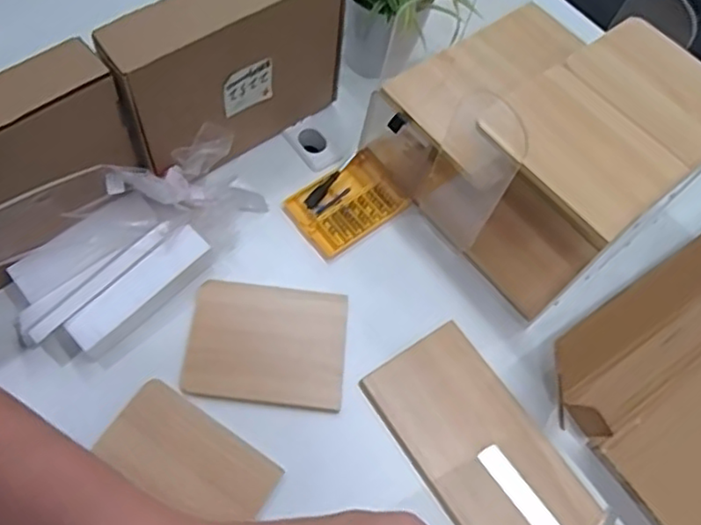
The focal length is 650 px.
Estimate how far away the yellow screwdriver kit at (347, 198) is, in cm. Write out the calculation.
Endpoints: (301, 233), (386, 176)
Real size ≈ 15.3 cm
Size in the image = √((386 − 301)² + (233 − 176)²) = 102 px
Distance = focal length × real size ÷ size in the image = 650 × 15.3 ÷ 102 = 97.5 cm
